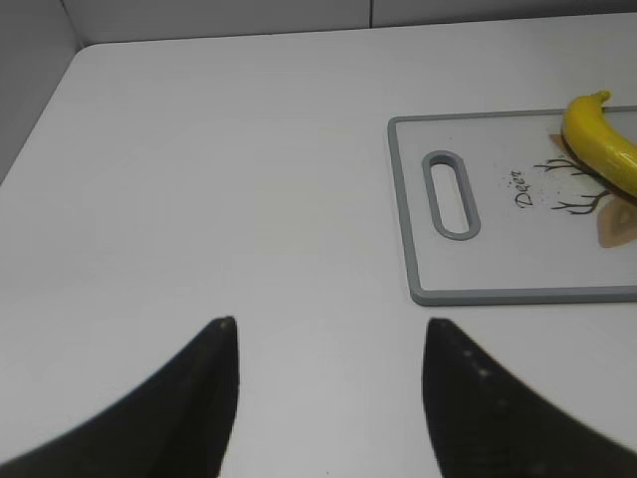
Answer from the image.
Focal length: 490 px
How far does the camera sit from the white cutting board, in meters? about 0.413 metres
